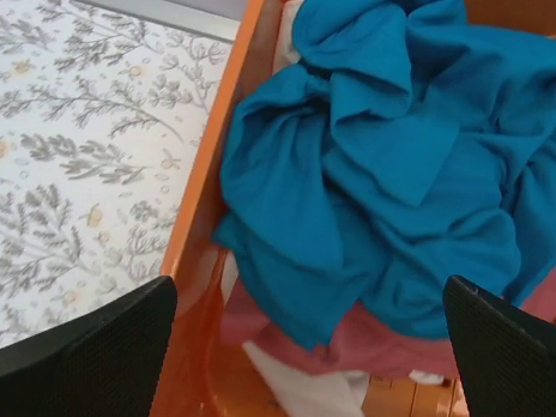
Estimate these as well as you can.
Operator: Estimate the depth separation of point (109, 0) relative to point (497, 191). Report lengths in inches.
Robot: 7.7
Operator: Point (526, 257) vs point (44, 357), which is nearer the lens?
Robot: point (44, 357)
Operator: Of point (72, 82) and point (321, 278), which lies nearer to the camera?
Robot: point (321, 278)
